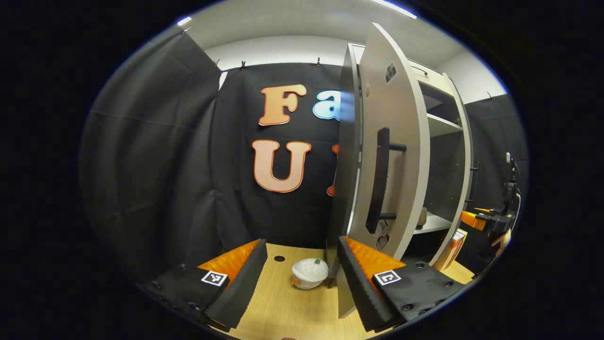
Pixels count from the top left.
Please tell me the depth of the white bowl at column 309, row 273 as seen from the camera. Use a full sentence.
From where the picture was taken, the white bowl at column 309, row 273 is about 429 millimeters away.

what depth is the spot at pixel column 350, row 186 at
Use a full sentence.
The camera is separated from the spot at pixel column 350, row 186 by 394 millimeters.

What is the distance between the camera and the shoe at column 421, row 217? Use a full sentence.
The z-distance from the camera to the shoe at column 421, row 217 is 376 millimeters.

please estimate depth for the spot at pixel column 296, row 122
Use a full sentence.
Along the camera's viewing axis, the spot at pixel column 296, row 122 is 786 millimeters out.

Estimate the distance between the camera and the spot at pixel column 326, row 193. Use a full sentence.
Along the camera's viewing axis, the spot at pixel column 326, row 193 is 809 millimeters out.

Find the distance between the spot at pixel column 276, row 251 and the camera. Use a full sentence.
In this image, the depth of the spot at pixel column 276, row 251 is roughly 782 millimeters.

